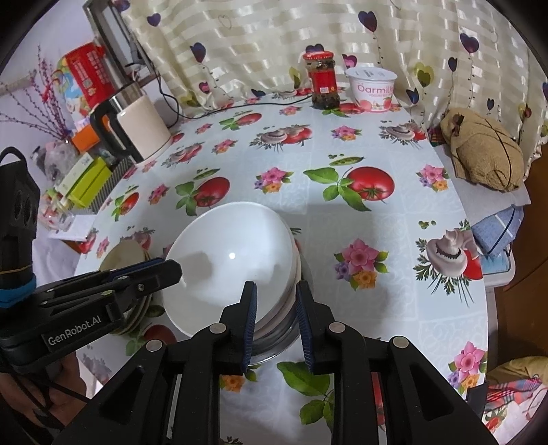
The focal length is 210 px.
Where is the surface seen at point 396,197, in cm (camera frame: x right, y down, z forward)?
(15.8, -4.6, 23.6)

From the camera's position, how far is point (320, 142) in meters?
0.335

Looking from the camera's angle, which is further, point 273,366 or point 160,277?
point 273,366

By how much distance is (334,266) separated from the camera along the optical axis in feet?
0.696

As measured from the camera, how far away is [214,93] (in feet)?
1.720

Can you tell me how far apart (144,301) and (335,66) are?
642 mm

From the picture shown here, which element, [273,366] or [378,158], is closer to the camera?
[273,366]

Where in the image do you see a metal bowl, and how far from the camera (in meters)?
(274, 346), 0.144 meters

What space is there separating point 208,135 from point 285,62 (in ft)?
0.956

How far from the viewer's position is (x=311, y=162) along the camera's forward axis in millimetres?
311

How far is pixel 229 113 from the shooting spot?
0.524 m

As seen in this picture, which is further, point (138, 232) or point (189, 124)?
point (189, 124)

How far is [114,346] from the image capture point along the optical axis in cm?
21.9

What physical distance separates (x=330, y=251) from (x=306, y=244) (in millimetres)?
29

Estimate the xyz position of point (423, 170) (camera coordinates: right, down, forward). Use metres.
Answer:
(0.224, -0.094, 0.248)

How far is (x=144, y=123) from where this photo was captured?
425 mm

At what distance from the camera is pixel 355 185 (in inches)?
10.39

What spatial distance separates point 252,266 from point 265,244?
0.023m
